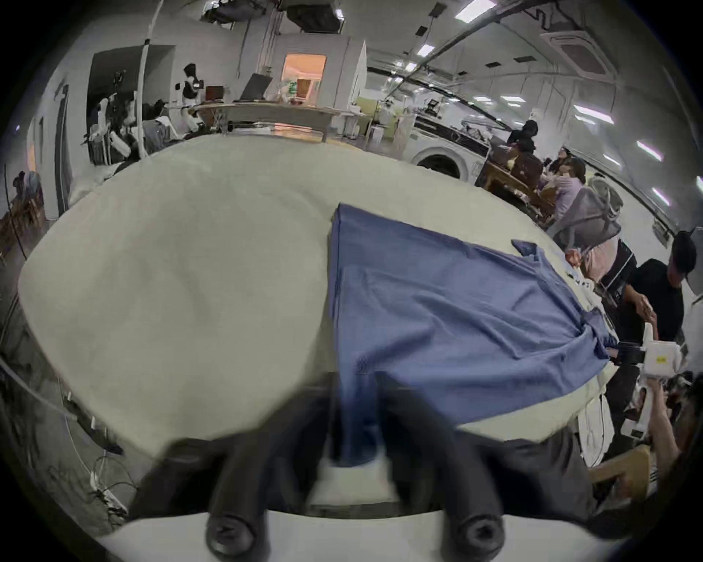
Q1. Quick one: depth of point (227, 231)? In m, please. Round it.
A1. around 0.23 m

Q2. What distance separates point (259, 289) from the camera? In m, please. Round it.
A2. around 0.19 m

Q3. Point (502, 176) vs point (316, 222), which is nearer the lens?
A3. point (316, 222)

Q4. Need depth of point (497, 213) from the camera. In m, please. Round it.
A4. around 0.67 m

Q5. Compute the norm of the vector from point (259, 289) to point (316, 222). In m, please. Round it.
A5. around 0.14 m

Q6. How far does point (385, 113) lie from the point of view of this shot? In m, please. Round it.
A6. around 5.02 m

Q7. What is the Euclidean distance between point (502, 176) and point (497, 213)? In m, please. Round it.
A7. around 0.87 m

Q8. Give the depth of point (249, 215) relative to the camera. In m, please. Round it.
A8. around 0.26 m

